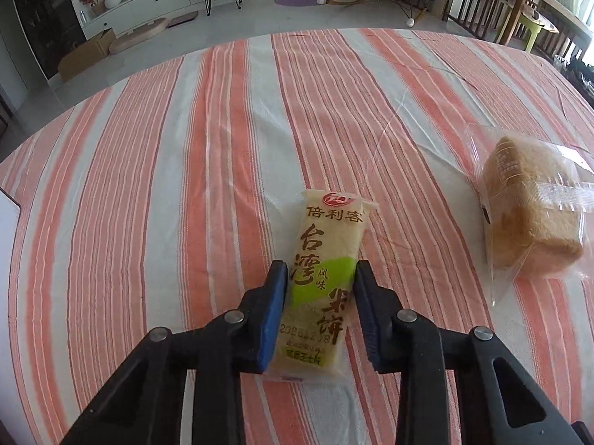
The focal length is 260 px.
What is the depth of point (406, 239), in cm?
13.7
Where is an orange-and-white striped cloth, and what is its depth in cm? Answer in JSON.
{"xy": [159, 196], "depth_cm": 14.9}
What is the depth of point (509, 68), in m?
0.261
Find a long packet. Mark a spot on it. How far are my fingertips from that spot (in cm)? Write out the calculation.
Where the fingertips would meet: pixel (318, 268), depth ≈ 13.1 cm
Long packet: pixel (335, 219), depth ≈ 12.5 cm
Forward = object depth − fingertip depth = 12.5 − 13.1 = -0.6 cm
Right of the fingertips ≈ 0.8 cm
Down from the fingertips ≈ -2.6 cm
Total distance = √(forward² + right² + down²) = √((-0.6)² + 0.8² + (-2.6)²) = 2.8 cm
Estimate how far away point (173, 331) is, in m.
0.109
